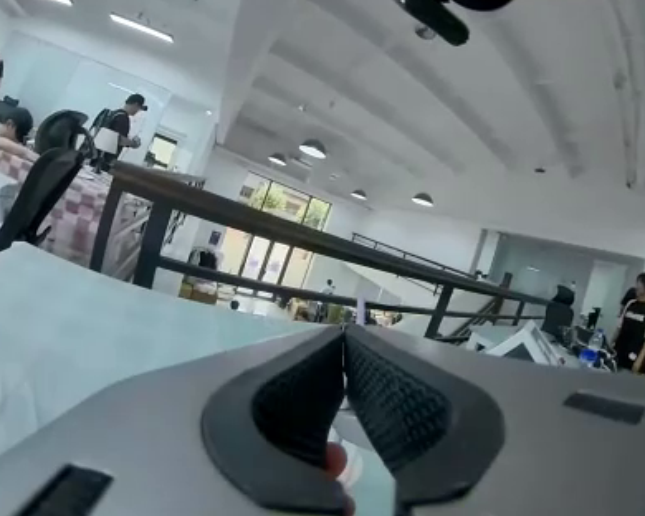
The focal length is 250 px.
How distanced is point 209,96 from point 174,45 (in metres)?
1.20

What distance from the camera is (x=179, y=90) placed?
12.085 feet

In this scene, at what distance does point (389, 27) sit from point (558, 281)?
5481 millimetres

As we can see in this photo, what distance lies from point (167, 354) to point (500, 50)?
3436 millimetres

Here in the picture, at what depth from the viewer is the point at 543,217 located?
3.88 meters

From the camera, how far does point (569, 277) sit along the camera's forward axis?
11.897 feet

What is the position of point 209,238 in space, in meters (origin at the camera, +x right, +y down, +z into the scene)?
(-3.424, -0.493, 7.229)

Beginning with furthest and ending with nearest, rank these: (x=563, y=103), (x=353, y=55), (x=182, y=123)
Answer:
(x=182, y=123), (x=353, y=55), (x=563, y=103)

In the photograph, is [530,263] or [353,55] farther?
[530,263]

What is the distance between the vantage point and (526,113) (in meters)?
2.61

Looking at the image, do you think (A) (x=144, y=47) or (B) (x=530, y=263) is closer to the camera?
(A) (x=144, y=47)

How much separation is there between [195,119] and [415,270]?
5072 mm

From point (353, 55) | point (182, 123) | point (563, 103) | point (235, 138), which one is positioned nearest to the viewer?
point (563, 103)

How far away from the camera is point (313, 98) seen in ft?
14.74

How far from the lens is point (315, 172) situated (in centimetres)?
668.4

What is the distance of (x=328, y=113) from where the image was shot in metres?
4.96

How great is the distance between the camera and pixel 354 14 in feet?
6.94

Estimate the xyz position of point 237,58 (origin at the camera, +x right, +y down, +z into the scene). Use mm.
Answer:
(-837, -1794, 1781)

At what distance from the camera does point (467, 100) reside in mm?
3010

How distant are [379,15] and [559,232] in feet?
16.20

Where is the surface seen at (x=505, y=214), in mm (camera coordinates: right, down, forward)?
(4017, -825, 4584)

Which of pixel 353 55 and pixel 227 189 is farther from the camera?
pixel 227 189

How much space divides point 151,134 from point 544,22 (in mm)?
5907
